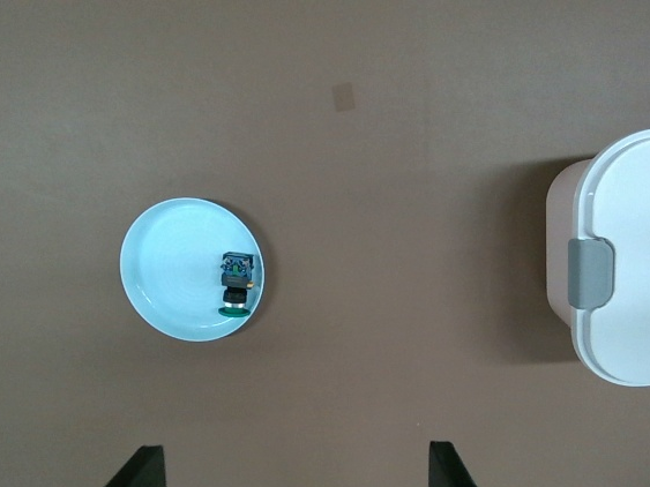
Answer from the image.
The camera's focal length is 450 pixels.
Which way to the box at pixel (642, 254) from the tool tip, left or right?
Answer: Right
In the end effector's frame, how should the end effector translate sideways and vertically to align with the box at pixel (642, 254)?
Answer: Right 0.288 meters and up 0.066 meters
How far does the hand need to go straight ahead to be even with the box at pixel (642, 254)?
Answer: 0.235 meters
